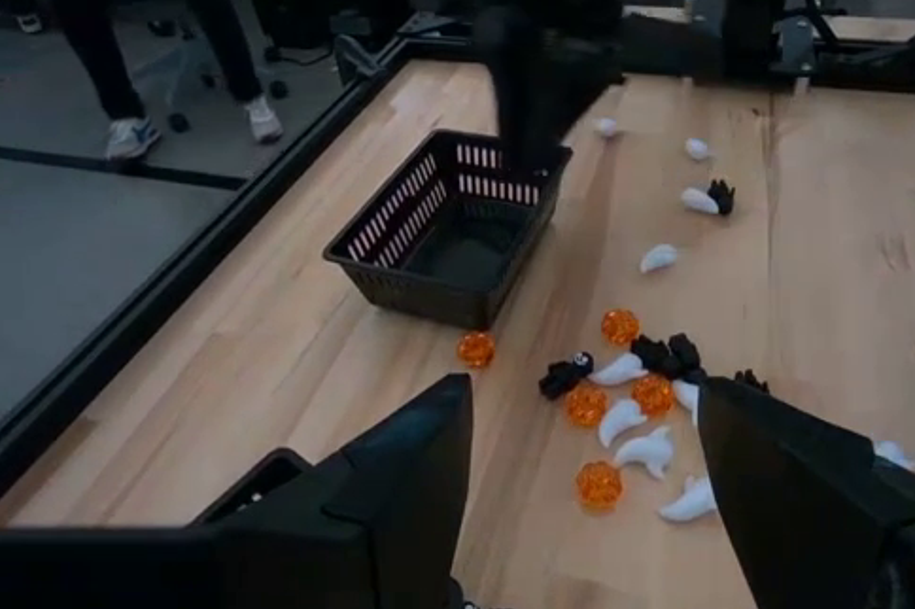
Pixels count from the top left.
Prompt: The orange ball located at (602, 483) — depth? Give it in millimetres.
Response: About 308 millimetres

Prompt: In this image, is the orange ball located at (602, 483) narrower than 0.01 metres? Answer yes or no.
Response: No

